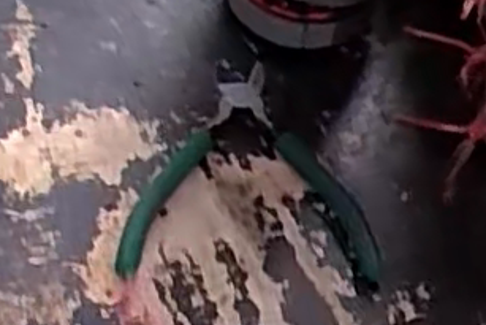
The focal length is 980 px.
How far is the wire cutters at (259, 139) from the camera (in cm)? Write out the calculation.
Edges: (114, 257), (380, 257)
Actual size ≈ 14.1 cm
Size in the image = 380 - 114 = 266 px
Depth = focal length * actual size / size in the image = 980 * 14.1 / 266 = 51.9 cm
